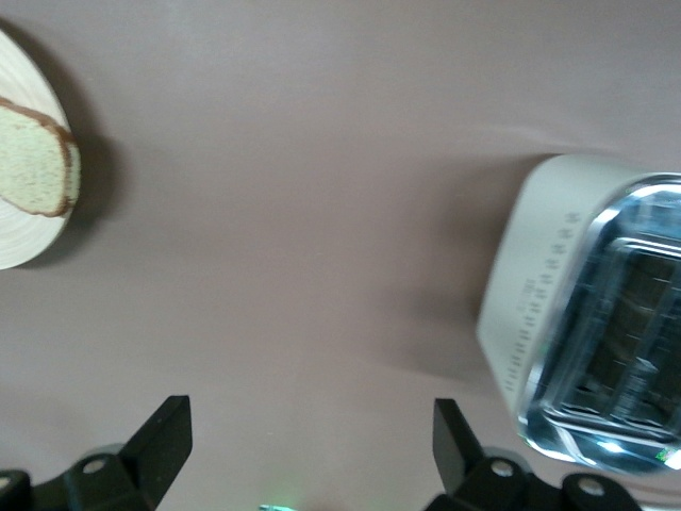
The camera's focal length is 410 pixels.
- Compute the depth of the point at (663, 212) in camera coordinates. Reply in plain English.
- 27.5 centimeters from the camera.
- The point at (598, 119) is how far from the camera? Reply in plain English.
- The camera is 42.1 centimeters from the point at (598, 119).
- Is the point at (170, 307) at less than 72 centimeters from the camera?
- yes
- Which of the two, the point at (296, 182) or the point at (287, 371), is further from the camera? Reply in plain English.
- The point at (287, 371) is the more distant one.
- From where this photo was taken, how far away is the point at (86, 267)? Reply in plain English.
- Roughly 52.8 centimeters from the viewpoint.
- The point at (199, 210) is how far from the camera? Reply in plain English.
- About 49.0 centimeters.
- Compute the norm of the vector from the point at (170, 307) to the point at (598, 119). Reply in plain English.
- It comes to 54.3 centimeters.
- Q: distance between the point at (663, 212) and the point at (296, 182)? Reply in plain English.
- About 33.6 centimeters apart.
